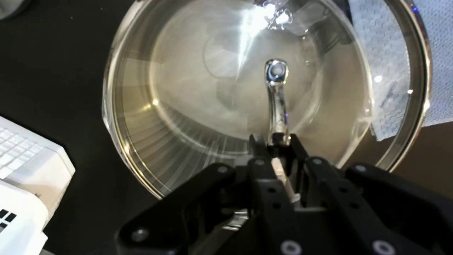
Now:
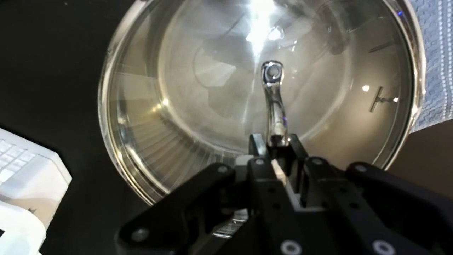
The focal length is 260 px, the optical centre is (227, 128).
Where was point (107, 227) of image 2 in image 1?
[106, 217]
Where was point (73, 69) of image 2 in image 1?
[78, 74]
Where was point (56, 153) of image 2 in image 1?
[62, 147]
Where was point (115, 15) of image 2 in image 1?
[114, 28]
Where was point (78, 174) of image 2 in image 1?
[81, 167]
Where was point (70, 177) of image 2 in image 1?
[74, 169]
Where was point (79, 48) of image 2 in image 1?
[83, 56]
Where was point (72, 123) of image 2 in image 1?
[76, 120]
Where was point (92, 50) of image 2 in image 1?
[94, 58]
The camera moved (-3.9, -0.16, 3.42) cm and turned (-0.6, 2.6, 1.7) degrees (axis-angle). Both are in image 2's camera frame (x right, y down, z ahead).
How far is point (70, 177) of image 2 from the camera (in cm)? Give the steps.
Same point in image 1: (74, 169)
Lens distortion: small
Without the rotation = (74, 169) rotated by (0.6, -2.6, -1.7) degrees = (59, 172)
Shift in x = 59 - 70 = -11 px
Pixels from centre = 59 - 227 = -168 px
Depth = (focal length * move right - pixels from centre * move ahead) / shift = (260 * (-3.9) - (-168) * 3.42) / (-11) = (-1014 - (-574.56)) / (-11) = -439.44 / (-11) = 39.9 cm
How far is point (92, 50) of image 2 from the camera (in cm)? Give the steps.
Same point in image 1: (94, 58)
Lens distortion: small
Without the rotation = (94, 58) rotated by (0.6, -2.6, -1.7) degrees = (76, 58)
Shift in x = 76 - 92 = -16 px
Pixels from centre = 76 - 227 = -151 px
Depth = (focal length * move right - pixels from centre * move ahead) / shift = (260 * (-3.9) - (-151) * 3.42) / (-16) = (-1014 - (-516.42)) / (-16) = -497.58 / (-16) = 31.1 cm
